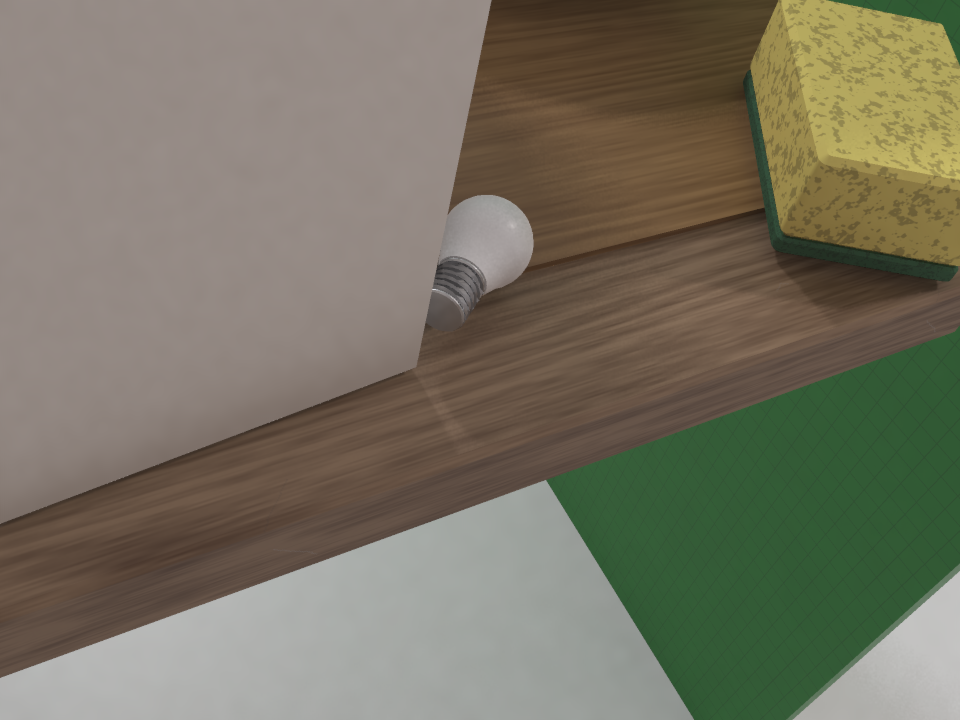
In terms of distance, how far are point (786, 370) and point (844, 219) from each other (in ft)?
0.156

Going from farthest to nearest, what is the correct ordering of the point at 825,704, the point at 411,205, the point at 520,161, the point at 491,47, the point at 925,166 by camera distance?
the point at 825,704 → the point at 491,47 → the point at 520,161 → the point at 925,166 → the point at 411,205

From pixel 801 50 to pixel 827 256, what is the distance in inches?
2.59

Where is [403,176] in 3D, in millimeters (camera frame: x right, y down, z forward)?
(-15, -36, 201)

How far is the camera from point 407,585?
1085 millimetres

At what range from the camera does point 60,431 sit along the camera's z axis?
20.1 cm

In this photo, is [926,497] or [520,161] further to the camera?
[926,497]

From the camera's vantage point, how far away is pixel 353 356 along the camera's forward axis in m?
0.239

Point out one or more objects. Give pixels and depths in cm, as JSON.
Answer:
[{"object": "sponge", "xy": [858, 137], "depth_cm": 29.3}]

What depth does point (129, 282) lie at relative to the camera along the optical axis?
7.15 inches

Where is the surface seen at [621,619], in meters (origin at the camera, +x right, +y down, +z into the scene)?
(0.153, 0.281, 1.104)

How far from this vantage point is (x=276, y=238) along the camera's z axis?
0.194 m

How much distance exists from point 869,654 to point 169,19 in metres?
1.156

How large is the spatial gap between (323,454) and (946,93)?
0.224 meters

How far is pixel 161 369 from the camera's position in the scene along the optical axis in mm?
204

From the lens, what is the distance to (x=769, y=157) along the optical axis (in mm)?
326

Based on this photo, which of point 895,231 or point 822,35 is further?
point 822,35

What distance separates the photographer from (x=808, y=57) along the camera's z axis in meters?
0.316
